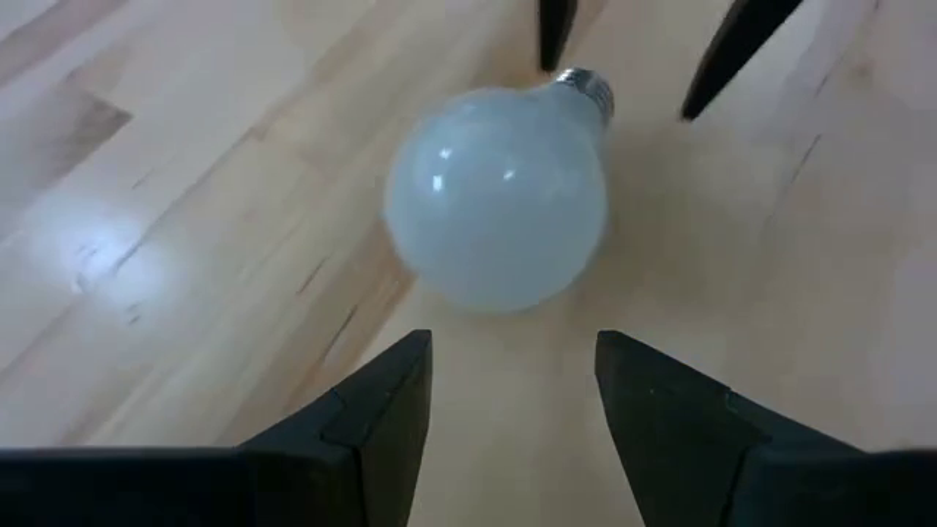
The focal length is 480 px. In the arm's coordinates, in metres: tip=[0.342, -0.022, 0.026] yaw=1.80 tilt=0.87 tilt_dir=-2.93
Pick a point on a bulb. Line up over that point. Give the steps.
Bulb: at (495, 202)
Where the gripper would land: (506, 387)
Offset right in the image ≈ -0.006 m
Offset up in the image ≈ 0.027 m
Image right, in the arm's axes = (cos(yaw), sin(yaw)) = (cos(1.80), sin(1.80)) = (-0.227, 0.974)
Image up, in the arm's axes = (-sin(yaw), cos(yaw)) = (-0.974, -0.227)
Move = offset right × image right + offset up × image up = -0.006 × (-0.227, 0.974) + 0.027 × (-0.974, -0.227) = (-0.025, -0.012) m
Goal = tip + move = (0.342, -0.022) + (-0.025, -0.012) = (0.317, -0.034) m
Distance to move = √((-0.025)² + (-0.012)²) = 0.028 m
Lined up before moving (within 0.02 m)? 0.028 ≥ 0.02, so no
